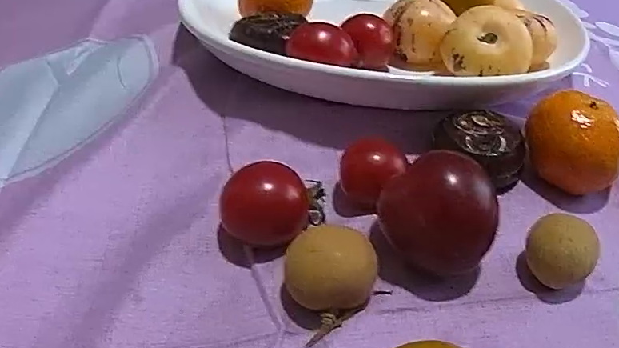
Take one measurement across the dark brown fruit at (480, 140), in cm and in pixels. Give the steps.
Actual span ≈ 3.9 cm
Edge pixels: (445, 116), (522, 168)
Span in pixels = √((522 − 445)² + (168 − 116)²) = 93 px
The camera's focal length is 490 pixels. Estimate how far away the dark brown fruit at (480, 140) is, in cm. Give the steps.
Depth = focal length × actual span ÷ span in pixels = 490 × 3.9 ÷ 93 = 20.5 cm
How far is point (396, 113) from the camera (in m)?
0.234
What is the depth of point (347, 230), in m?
0.152
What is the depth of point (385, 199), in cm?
15.9
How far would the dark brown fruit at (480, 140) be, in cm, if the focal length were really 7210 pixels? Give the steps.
Depth = focal length × actual span ÷ span in pixels = 7210 × 3.9 ÷ 93 = 302.4 cm
